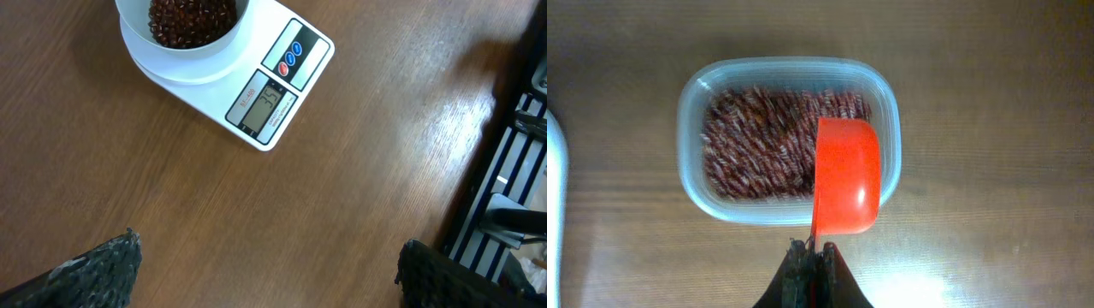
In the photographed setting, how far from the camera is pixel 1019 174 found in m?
0.294

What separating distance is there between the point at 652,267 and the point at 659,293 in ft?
0.080

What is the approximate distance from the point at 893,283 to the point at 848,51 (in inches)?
9.44

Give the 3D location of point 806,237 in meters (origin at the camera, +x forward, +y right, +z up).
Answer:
(0.271, -0.011, -0.082)

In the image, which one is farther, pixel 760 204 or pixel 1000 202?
pixel 1000 202

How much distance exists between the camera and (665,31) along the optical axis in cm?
27.7

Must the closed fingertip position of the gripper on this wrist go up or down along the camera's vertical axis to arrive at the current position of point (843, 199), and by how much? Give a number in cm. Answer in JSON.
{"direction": "up", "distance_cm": 1.8}

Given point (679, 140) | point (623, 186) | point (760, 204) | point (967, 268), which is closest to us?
point (679, 140)

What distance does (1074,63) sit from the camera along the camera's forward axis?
1.018 feet

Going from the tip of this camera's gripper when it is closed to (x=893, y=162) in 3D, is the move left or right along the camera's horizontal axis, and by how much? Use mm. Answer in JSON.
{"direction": "right", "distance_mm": 57}

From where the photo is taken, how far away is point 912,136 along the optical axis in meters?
0.288

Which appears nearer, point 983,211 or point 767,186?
point 767,186

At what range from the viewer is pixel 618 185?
0.855ft

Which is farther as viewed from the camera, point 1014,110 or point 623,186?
point 1014,110

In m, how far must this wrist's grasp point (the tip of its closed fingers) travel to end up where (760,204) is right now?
0.132

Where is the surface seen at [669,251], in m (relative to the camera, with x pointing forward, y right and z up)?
(0.259, -0.140, -0.093)

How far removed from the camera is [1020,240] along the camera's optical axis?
28.8cm

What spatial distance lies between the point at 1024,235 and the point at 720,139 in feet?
1.040

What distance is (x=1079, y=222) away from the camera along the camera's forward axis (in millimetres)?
295

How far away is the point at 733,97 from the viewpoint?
0.222 metres

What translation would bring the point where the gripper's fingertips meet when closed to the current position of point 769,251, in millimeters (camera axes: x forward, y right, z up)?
(172, -46, -60)

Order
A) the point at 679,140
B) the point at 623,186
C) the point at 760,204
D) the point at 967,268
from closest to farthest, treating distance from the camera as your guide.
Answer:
the point at 679,140 < the point at 760,204 < the point at 623,186 < the point at 967,268

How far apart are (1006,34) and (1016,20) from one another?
22 mm

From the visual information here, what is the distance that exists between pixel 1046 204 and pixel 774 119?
11.77 inches

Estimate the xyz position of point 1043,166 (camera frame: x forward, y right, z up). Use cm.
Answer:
(29.7, 24.3, -1.4)

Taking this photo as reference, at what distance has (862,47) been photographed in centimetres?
29.2

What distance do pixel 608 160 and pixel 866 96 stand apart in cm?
24.8
